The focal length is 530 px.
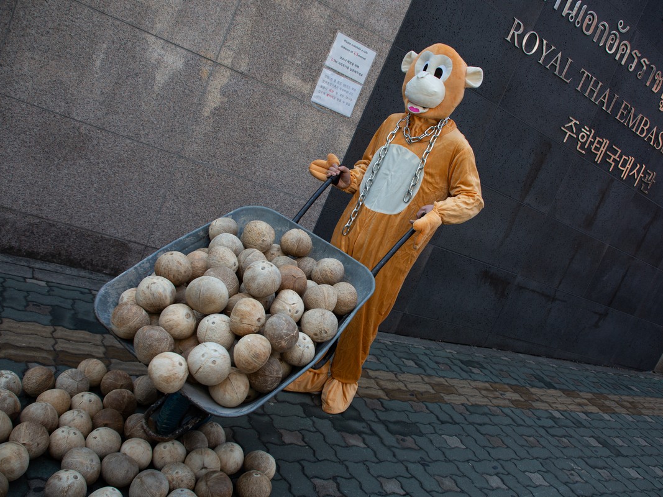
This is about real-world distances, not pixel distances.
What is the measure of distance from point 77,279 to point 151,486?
260cm

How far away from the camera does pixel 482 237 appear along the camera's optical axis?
6.15m

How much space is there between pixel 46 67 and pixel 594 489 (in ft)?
17.8

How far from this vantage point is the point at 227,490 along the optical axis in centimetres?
242

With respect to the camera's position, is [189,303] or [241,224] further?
[241,224]

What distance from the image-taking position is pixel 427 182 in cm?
355

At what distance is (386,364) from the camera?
4.97m

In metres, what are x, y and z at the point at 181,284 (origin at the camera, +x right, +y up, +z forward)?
(-0.72, -0.17, 2.55)

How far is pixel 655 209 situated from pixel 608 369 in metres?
2.60

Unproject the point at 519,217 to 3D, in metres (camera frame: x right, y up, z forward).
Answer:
(2.27, 0.37, 6.34)

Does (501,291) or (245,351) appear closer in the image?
(245,351)

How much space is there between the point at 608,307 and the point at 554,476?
4505mm

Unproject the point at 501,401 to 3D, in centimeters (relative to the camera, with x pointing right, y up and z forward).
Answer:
(169, -152, 518)

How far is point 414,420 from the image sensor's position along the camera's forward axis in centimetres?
413

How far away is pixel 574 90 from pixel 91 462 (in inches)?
241

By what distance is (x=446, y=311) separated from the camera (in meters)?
6.27

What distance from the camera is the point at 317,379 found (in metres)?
3.93

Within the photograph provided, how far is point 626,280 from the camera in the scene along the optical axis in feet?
25.7

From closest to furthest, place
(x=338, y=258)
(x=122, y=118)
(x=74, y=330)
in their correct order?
(x=338, y=258), (x=74, y=330), (x=122, y=118)

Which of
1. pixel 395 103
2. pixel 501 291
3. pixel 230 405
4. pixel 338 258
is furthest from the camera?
pixel 501 291

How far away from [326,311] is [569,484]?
2.89 m

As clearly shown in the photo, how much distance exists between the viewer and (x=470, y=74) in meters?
3.51

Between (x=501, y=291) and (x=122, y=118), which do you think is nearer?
(x=122, y=118)
